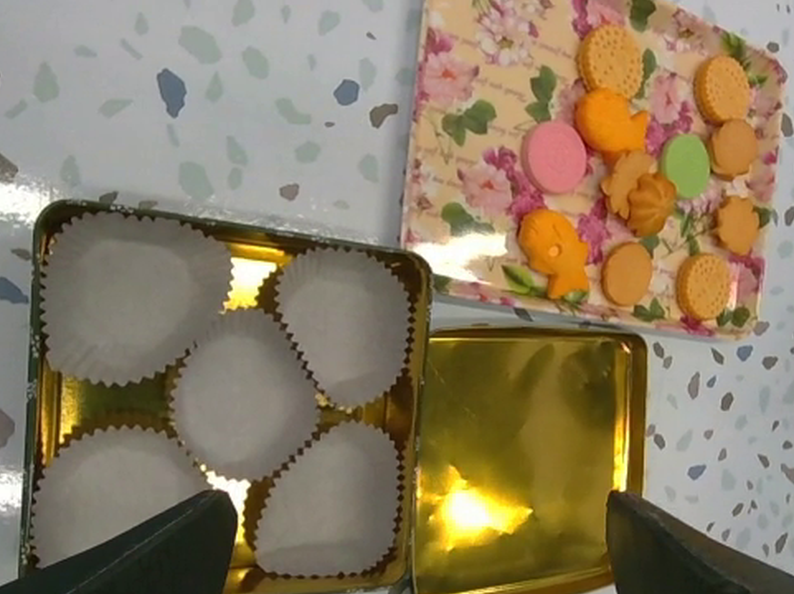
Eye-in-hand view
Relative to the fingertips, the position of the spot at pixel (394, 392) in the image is higher.
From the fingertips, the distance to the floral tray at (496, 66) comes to 32.1 cm.
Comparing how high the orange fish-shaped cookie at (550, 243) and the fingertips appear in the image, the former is higher.
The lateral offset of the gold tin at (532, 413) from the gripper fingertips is 6.1 cm to the right.
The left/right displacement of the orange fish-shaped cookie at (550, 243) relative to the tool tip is 6.9 cm to the right.
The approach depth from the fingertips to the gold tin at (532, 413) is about 18.7 cm.
